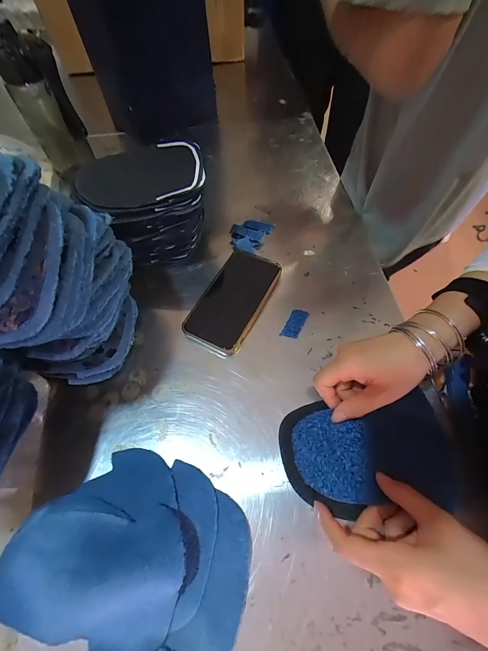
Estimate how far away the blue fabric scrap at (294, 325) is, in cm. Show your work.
Edges: (302, 310), (287, 337)
Real size ≈ 4.0 cm
Size in the image = √((302 − 287)² + (337 − 310)²) = 31 px
Focal length ≈ 290 px
Depth = focal length × real size / size in the image = 290 × 4.0 / 31 = 37.4 cm
